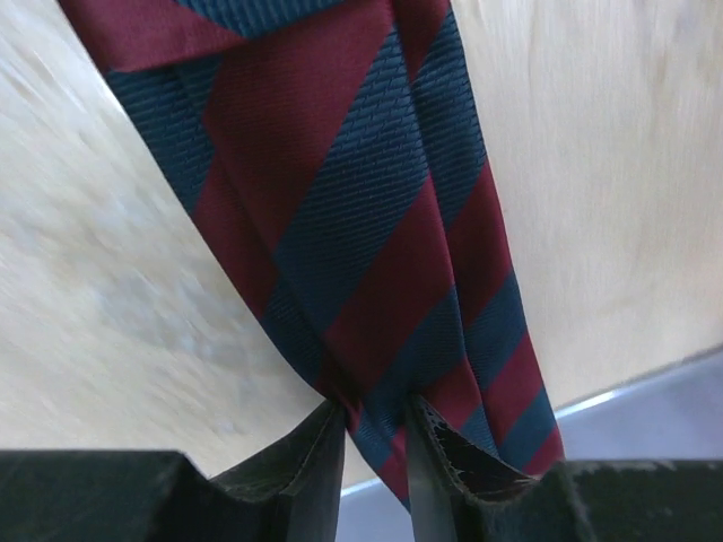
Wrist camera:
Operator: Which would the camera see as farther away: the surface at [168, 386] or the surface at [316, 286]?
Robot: surface at [168, 386]
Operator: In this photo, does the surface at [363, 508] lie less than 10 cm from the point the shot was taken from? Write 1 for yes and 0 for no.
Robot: 0
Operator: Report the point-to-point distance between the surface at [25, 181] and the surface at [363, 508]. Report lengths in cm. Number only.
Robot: 16.2
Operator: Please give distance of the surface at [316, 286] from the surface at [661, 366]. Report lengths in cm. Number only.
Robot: 13.2
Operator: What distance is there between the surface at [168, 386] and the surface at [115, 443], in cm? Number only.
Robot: 2.9
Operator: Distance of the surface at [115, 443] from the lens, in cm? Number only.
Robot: 14.3
